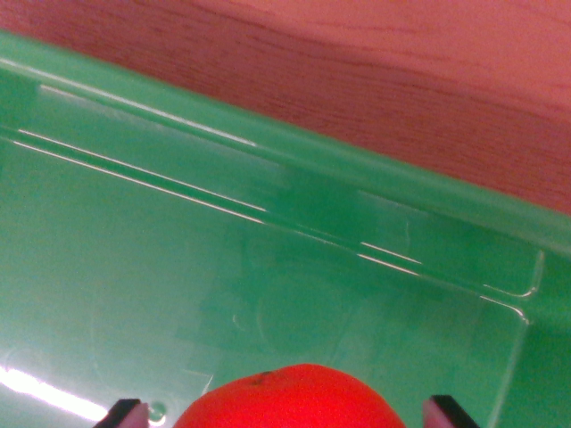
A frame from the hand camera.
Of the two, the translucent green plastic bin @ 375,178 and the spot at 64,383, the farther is the spot at 64,383.
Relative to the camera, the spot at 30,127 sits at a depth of 297 mm.
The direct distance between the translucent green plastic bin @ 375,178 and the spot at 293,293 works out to 141 mm.
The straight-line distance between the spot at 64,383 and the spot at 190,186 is 126 mm.
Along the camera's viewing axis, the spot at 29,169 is 297 mm out.
